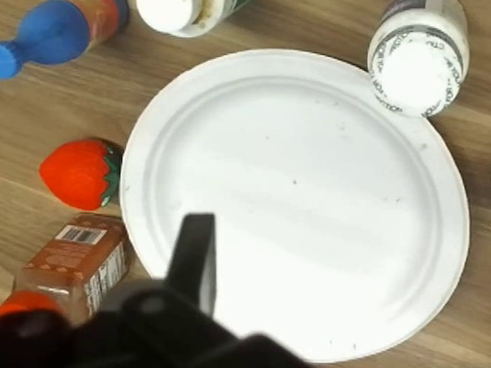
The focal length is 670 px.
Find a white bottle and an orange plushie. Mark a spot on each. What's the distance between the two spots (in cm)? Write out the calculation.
White bottle: pixel (419, 51), depth ≈ 28.6 cm
Orange plushie: pixel (81, 174), depth ≈ 41.7 cm
Offset in the image plane ≈ 19.0 cm
Depth offset = 41.7 - 28.6 = 13.1 cm
Distance = √(offset in the image plane² + depth offset²) = √(19.0² + 13.1²) = 23.1 cm
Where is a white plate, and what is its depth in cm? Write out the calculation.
Location: (295, 206)
Edges: (150, 101), (447, 302)
Size in the image = √((447 - 150)² + (302 - 101)²) = 359 px
True size ≈ 22.2 cm
Distance = focal length × true size / size in the image = 670 × 22.2 / 359 = 41.4 cm
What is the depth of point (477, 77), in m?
0.37
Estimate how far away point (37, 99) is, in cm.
44.9
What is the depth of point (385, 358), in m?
0.47
